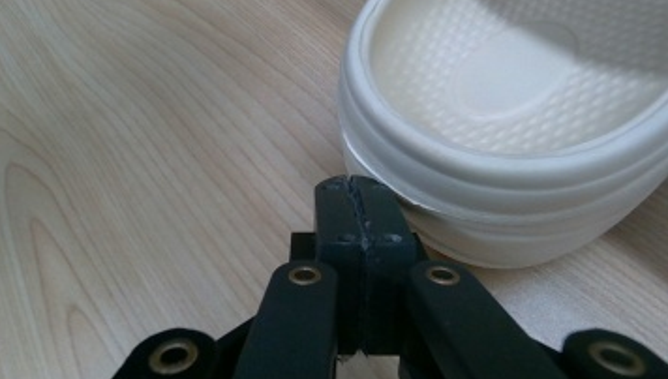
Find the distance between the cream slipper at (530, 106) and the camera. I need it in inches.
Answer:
Roughly 4.3 in
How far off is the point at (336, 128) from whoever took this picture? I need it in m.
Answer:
Roughly 0.166 m
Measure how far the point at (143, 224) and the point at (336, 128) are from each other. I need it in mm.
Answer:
Roughly 88 mm
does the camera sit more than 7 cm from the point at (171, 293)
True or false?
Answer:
True
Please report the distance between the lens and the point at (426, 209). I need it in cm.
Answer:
Roughly 9.8 cm
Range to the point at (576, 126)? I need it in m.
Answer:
Roughly 0.098 m
